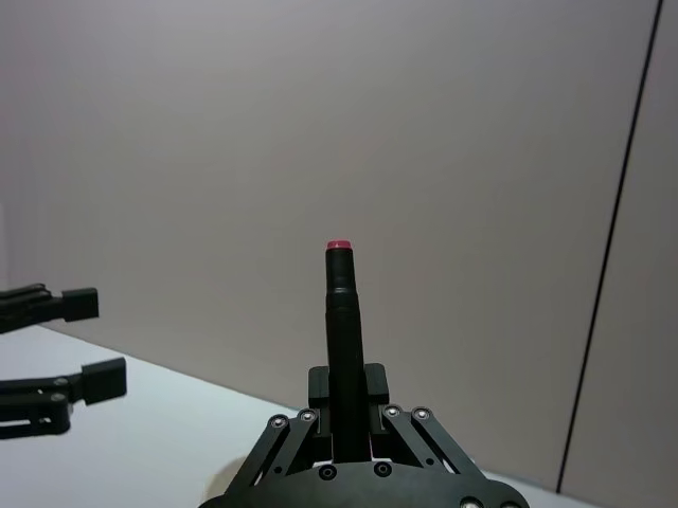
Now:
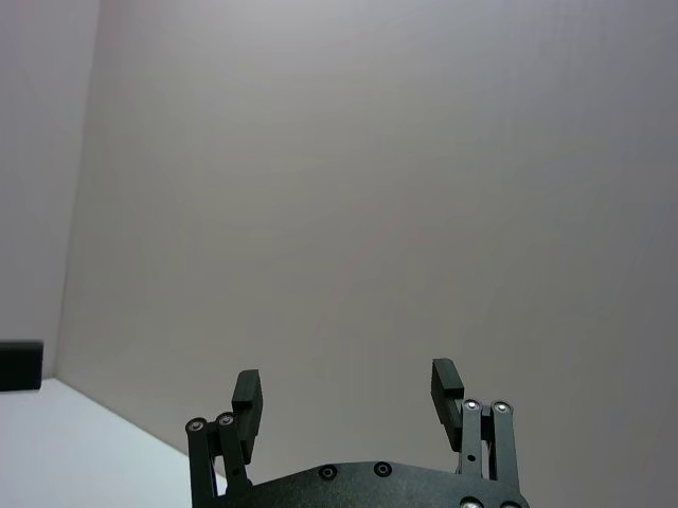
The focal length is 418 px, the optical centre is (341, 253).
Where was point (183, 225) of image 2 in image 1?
[90, 166]
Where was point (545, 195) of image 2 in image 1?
[392, 113]
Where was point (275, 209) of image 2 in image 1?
[177, 142]
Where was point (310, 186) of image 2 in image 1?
[205, 119]
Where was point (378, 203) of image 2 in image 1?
[266, 130]
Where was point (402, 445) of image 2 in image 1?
[313, 314]
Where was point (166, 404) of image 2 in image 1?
[115, 324]
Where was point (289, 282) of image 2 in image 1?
[202, 204]
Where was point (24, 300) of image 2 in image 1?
out of view
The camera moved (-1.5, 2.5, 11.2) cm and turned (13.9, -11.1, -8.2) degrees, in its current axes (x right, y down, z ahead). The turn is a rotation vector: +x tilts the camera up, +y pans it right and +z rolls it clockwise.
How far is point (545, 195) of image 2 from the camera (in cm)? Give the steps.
Match in image 1: (392, 113)
Lens distortion: small
Corrected for the turn = (392, 113) rotated by (-13.9, 11.1, 8.2) degrees = (485, 230)
Shift in x = 485 - 545 = -60 px
Pixels from centre = 485 - 341 = 144 px
Depth = (focal length * move right - pixels from centre * move ahead) / shift = (418 * (-1.5) - 144 * 11.2) / (-60) = (-627 - 1612.8) / (-60) = -2239.8 / (-60) = 37.3 cm
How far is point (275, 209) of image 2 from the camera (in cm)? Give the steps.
Match in image 1: (177, 142)
Lens distortion: small
Corrected for the turn = (177, 142) rotated by (-13.9, 11.1, 8.2) degrees = (278, 234)
Shift in y = 234 - 209 = 25 px
Pixels from centre = 234 - 253 = -19 px
Depth = (focal length * move down - pixels from centre * move ahead) / shift = (418 * 2.5 - (-19) * 11.2) / 25 = (1045 - (-212.8)) / 25 = 1257.8 / 25 = 50.3 cm
